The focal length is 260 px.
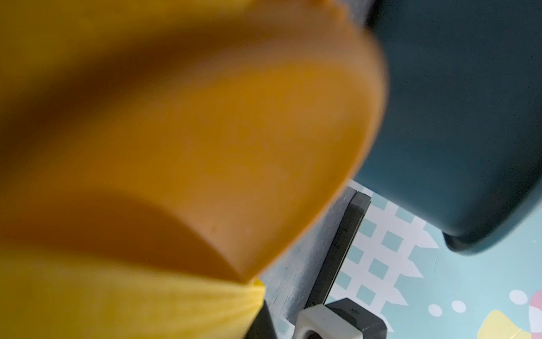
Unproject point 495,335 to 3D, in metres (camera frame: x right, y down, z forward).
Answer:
(0.374, 0.262, 0.487)

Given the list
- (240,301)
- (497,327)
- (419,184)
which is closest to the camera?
(240,301)

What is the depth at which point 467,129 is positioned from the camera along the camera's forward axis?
0.088 meters

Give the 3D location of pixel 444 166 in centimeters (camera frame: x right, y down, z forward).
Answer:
(5.9, -0.1, 9.6)

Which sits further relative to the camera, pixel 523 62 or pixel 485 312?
pixel 485 312

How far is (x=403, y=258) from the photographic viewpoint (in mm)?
539

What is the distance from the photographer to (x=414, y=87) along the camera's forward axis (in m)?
0.095

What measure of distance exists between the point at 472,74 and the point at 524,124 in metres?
0.019

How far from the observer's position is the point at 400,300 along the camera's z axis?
21.32 inches

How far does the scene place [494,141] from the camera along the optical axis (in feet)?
0.279

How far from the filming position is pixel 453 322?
509 millimetres

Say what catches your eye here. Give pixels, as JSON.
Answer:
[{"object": "napkin", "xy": [68, 323]}]

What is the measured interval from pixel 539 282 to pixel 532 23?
563 mm

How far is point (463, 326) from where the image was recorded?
504mm

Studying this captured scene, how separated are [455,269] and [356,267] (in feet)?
0.547

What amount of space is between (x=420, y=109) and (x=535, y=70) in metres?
0.027

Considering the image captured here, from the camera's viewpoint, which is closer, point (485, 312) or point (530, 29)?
point (530, 29)

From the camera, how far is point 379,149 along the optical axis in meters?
0.109
